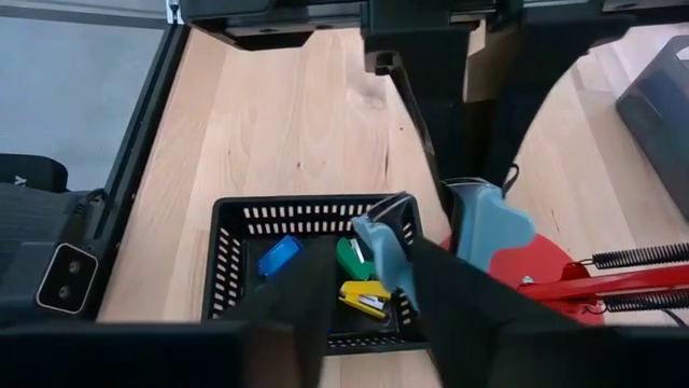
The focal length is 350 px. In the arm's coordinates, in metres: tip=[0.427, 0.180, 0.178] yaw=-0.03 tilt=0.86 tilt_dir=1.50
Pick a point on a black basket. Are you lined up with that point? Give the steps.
Black basket: at (254, 220)
Spot straight below the gripper: (377, 253)
Offset right in the picture ~ -0.074 m
Offset up in the picture ~ 0.080 m
Picture right, in the arm's axes = (cos(yaw), sin(yaw)) = (cos(-0.03), sin(-0.03)) = (1.000, -0.030)
Picture up, in the arm's axes = (-sin(yaw), cos(yaw)) = (0.030, 1.000)
Move = offset right * picture right + offset up * picture up = -0.074 * (1.000, -0.030) + 0.080 * (0.030, 1.000) = (-0.072, 0.082) m
Goal = tip + move = (0.427, 0.180) + (-0.072, 0.082) = (0.355, 0.262) m
Distance to move = sqrt((-0.072)**2 + 0.082**2) = 0.109 m
Lined up (within 0.02 m)? 0.109 >= 0.02, so no
